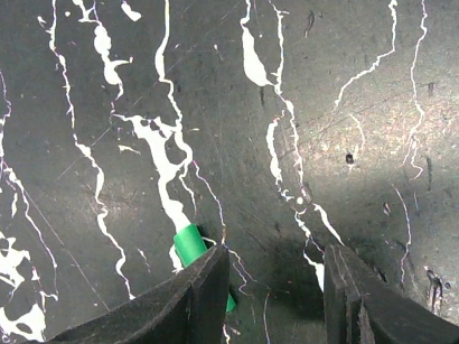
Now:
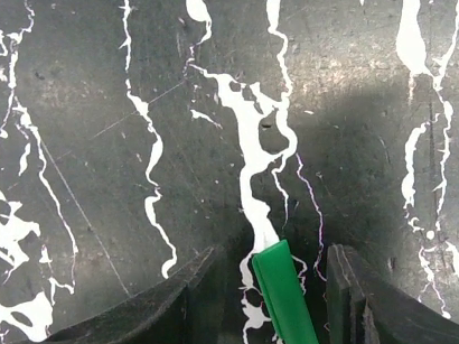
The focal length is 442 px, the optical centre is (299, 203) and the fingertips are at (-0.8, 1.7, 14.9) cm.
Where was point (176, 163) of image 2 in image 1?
[114, 185]
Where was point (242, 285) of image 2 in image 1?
[174, 268]
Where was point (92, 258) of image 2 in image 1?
[67, 269]
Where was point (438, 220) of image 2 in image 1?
[302, 188]
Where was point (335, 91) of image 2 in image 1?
[210, 111]
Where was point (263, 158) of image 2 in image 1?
[171, 169]
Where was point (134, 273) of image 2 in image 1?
[98, 275]
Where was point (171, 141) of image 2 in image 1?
[109, 170]
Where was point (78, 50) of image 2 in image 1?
[41, 121]
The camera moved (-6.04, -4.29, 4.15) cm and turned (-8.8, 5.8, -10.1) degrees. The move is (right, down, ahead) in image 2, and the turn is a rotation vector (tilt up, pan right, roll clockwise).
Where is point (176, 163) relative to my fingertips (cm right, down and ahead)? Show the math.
In image 1: (114, 185)
Lens distortion: small
With the camera's turn undone = (114, 185) rotated by (8.8, -5.8, 10.1) degrees = (66, 75)
Disparity in x = 66 - 176 = -110 px
Pixels from centre = 66 - 299 = -233 px
Depth = (focal length * move right - pixels from centre * move ahead) / disparity = (442 * (-6.04) - (-233) * 4.15) / (-110) = (-2669.68 - (-966.95)) / (-110) = -1702.73 / (-110) = 15.5 cm
Right of the camera = (x - centre x) * depth / focal length = (176 - 299) * 15.5 / 442 = -4.3 cm
Down from the camera = (y - centre y) * depth / focal length = (163 - 203) * 15.5 / 442 = -1.4 cm
From the fingertips = (right, down, depth) - fingertips = (-4.3, -1.4, 15.5) - (-0.8, 1.7, 14.9) = (-3.5, -3.1, 0.6) cm
Between the fingers? no
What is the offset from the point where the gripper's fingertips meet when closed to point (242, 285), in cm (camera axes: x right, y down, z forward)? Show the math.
In image 1: (174, 268)
Lens distortion: small
With the camera's turn undone = (174, 268) rotated by (8.8, -5.8, 10.1) degrees = (121, 174)
Disparity in x = 121 - 242 = -121 px
Pixels from centre = 121 - 299 = -178 px
Depth = (focal length * move right - pixels from centre * move ahead) / disparity = (442 * (-6.04) - (-178) * 4.15) / (-121) = (-2669.68 - (-738.7)) / (-121) = -1930.98 / (-121) = 16.0 cm
Right of the camera = (x - centre x) * depth / focal length = (242 - 299) * 16.0 / 442 = -2.1 cm
Down from the camera = (y - centre y) * depth / focal length = (285 - 203) * 16.0 / 442 = 3.0 cm
From the fingertips = (right, down, depth) - fingertips = (-2.1, 3.0, 16.0) - (-0.8, 1.7, 14.9) = (-1.3, 1.3, 1.1) cm
Between the fingers? maybe
